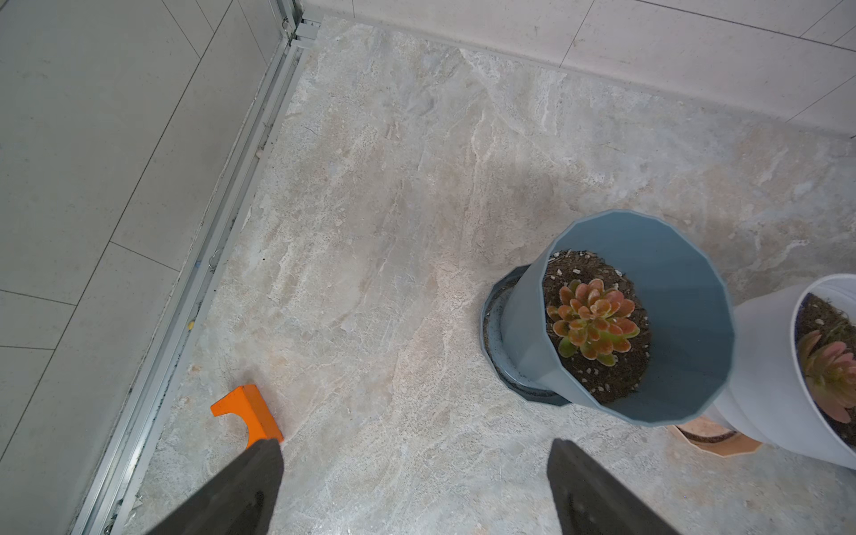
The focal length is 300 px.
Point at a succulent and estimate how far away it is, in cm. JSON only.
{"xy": [593, 326], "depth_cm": 23.1}
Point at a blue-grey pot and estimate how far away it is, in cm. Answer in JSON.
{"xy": [682, 294], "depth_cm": 23.4}
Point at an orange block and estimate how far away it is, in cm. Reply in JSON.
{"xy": [242, 402], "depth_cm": 26.0}
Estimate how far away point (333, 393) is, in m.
0.29
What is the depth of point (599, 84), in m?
0.41
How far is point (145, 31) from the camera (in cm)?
26.9
